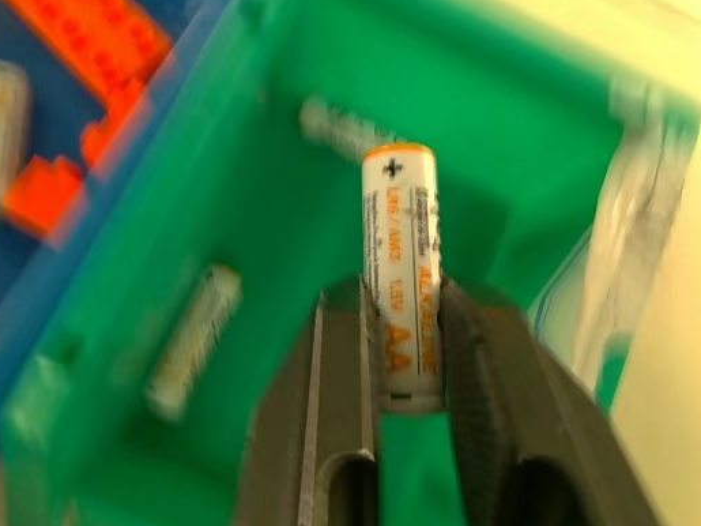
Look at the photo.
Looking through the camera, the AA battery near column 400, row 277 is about 0.090 metres away.
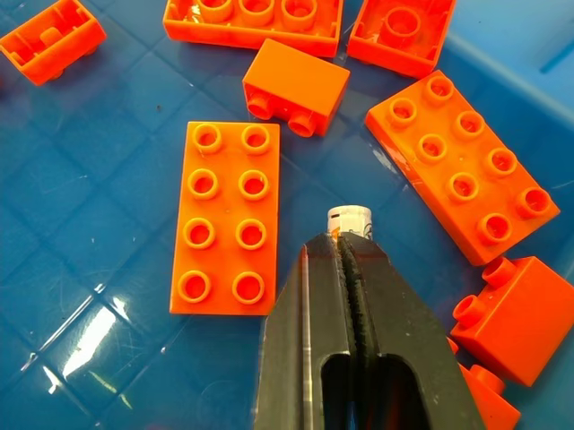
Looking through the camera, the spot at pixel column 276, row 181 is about 0.112 metres away.
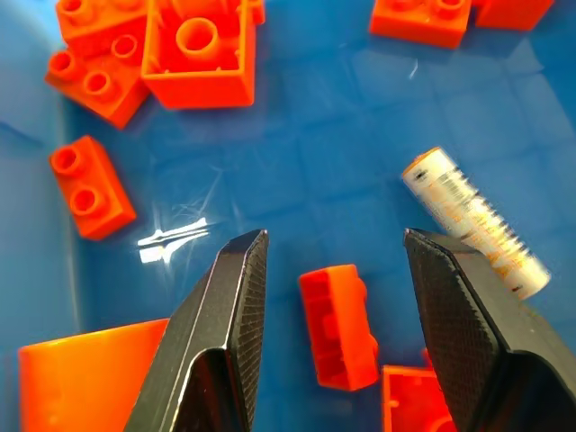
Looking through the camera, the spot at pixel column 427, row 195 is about 0.115 metres away.
